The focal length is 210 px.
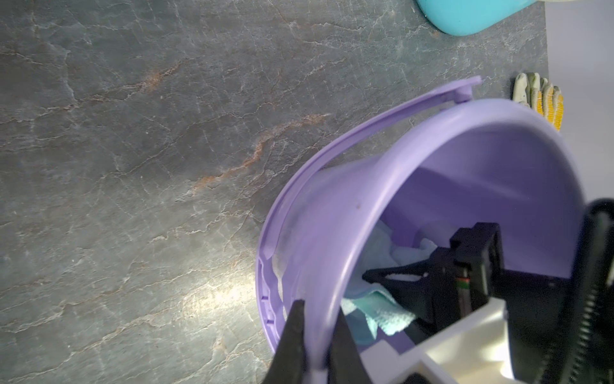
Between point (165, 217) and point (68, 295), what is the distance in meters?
0.096

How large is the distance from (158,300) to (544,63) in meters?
0.746

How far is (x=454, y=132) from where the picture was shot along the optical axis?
0.078m

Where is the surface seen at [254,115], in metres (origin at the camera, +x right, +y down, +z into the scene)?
(-0.060, -0.077, 0.238)

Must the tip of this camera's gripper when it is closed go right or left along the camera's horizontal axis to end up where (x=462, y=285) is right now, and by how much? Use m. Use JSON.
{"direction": "right", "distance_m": 0.091}

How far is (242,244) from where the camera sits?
23.8 cm

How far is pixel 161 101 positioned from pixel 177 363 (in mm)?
246

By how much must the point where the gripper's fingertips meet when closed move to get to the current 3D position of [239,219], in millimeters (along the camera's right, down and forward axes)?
(-76, -19, 141)

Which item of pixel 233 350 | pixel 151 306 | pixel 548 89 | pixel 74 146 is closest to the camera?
pixel 74 146

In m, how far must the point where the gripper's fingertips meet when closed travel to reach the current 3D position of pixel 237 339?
0.196

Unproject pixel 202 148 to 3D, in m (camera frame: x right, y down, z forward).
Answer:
(-0.109, -0.039, 0.221)

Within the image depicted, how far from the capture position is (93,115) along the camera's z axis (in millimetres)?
191

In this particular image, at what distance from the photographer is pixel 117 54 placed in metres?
0.195

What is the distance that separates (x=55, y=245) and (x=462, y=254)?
1.036 feet

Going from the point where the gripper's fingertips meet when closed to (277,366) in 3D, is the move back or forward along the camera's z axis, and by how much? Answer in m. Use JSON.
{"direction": "back", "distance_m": 0.033}

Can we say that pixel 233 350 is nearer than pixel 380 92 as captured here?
Yes

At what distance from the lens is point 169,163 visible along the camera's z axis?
21.2cm

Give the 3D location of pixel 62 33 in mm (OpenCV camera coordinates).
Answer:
(-209, -124, 182)

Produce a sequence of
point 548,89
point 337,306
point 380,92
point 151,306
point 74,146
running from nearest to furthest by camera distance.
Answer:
point 337,306 → point 74,146 → point 151,306 → point 380,92 → point 548,89

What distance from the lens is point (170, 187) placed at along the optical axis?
0.699 feet

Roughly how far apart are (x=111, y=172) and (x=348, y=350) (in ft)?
0.792

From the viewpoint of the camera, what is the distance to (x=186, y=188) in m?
0.218

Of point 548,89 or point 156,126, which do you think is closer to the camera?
point 156,126

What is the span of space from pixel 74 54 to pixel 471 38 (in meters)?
0.516

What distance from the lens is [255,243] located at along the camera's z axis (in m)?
0.243

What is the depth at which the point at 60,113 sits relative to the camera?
0.602ft

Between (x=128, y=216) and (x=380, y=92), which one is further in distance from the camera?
(x=380, y=92)
